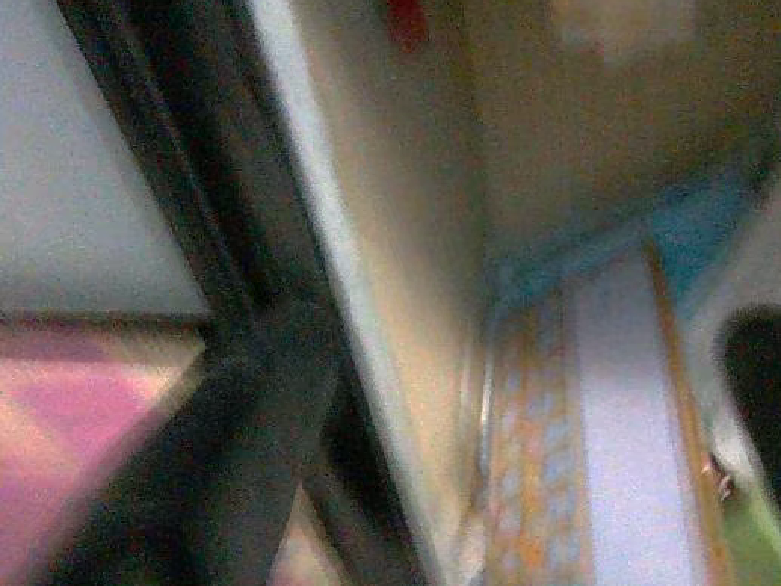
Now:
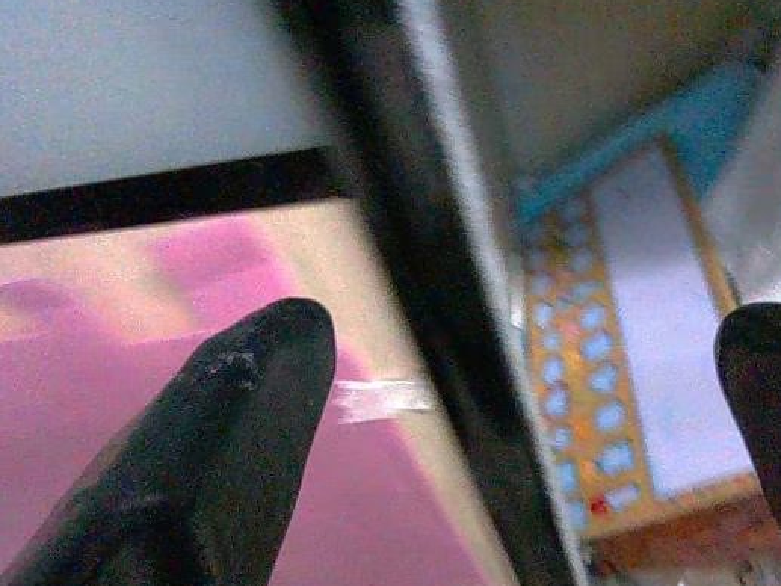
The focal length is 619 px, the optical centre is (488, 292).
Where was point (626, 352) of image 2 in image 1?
[585, 478]
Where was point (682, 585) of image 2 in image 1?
out of view
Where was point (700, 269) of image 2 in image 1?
[672, 400]
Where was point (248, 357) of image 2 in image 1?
on the gripper
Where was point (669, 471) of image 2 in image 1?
out of view
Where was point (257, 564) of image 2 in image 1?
on the gripper
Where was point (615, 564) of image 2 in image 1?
out of view
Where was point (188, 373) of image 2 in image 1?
on the gripper
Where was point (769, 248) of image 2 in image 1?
hidden
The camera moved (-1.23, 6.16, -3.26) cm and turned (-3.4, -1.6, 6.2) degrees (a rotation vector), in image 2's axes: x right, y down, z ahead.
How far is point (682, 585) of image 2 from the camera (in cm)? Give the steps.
Match in image 1: out of view, so can't triangulate
Depth ≈ 52.3 cm
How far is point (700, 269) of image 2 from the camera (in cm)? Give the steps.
Match in image 1: (672, 400)
Lens distortion: small
With the camera's turn undone = (672, 400) rotated by (3.4, 1.6, -6.2) degrees = (698, 342)
Parallax in y = 342 - 269 = 73 px
Pixels from centre = 342 - 292 = 50 px
Depth = (focal length × move down - pixels from centre × move ahead) / parallax = (619 × 6.16 - 50 × (-3.26)) / 73 = (3813.04 - (-163)) / 73 = 3976.04 / 73 = 54.5 cm
